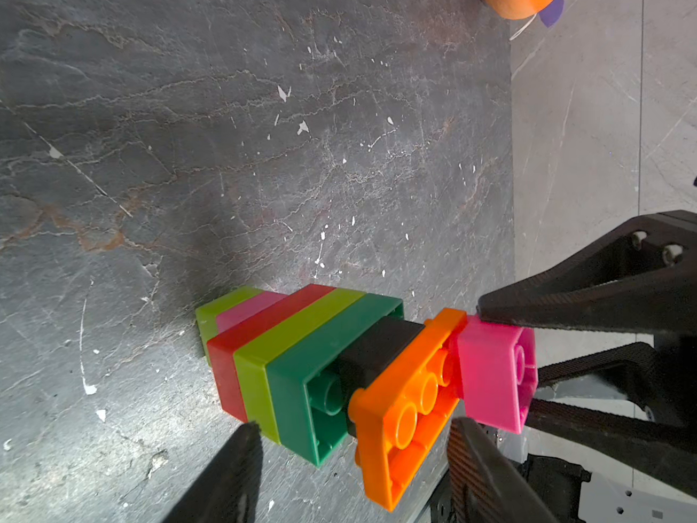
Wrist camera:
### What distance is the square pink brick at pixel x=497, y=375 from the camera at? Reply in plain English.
From the viewpoint of this photo, the square pink brick at pixel x=497, y=375 is 12.3 centimetres away.

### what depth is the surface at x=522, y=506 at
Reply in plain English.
The surface at x=522, y=506 lies at roughly 6.6 centimetres from the camera.

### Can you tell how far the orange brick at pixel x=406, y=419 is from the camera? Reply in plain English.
The z-distance from the camera to the orange brick at pixel x=406, y=419 is 10.0 centimetres.

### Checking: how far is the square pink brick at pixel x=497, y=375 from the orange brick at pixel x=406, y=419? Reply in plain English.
The square pink brick at pixel x=497, y=375 and the orange brick at pixel x=406, y=419 are 4.2 centimetres apart.

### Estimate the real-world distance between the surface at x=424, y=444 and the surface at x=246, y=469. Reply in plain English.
The actual distance between the surface at x=424, y=444 and the surface at x=246, y=469 is close to 5.7 centimetres.

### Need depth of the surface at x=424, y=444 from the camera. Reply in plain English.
Seen from the camera, the surface at x=424, y=444 lies at a depth of 11.3 centimetres.

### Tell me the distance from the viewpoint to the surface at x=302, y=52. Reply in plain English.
In camera coordinates, the surface at x=302, y=52 has a depth of 24.0 centimetres.

